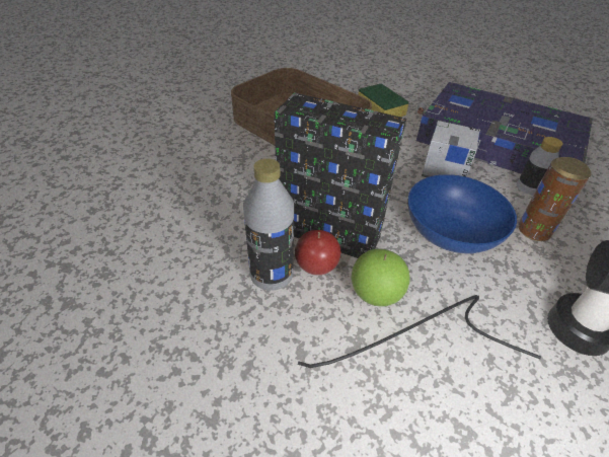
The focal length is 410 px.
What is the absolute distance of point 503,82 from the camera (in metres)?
1.084

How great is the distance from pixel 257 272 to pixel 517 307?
365 mm

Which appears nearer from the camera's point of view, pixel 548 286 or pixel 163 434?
pixel 163 434

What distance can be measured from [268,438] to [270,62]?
3.229 feet

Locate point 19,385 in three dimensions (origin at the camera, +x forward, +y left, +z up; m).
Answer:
(0.475, 0.332, -0.183)

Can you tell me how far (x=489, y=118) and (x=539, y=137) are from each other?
10.0 cm

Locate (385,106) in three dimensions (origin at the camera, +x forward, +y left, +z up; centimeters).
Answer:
(90.0, -17.9, 26.9)

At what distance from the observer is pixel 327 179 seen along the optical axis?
550 millimetres

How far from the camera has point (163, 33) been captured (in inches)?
50.03

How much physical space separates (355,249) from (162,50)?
3.046ft

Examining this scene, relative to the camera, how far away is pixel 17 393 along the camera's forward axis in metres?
0.468

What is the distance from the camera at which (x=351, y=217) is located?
0.577 metres

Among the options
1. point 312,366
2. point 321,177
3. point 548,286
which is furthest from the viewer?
point 548,286

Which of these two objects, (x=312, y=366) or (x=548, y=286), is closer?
(x=312, y=366)

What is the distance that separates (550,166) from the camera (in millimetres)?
595

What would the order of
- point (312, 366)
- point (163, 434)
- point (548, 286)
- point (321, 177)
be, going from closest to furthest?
point (163, 434) < point (312, 366) < point (321, 177) < point (548, 286)

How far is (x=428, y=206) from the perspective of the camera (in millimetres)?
697

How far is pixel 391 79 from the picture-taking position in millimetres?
1080

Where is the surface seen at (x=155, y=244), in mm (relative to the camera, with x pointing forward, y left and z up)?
(637, 233, -25)

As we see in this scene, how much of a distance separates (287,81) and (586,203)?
677 millimetres

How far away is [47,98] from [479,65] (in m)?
1.139

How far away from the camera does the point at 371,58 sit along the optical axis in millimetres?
1176
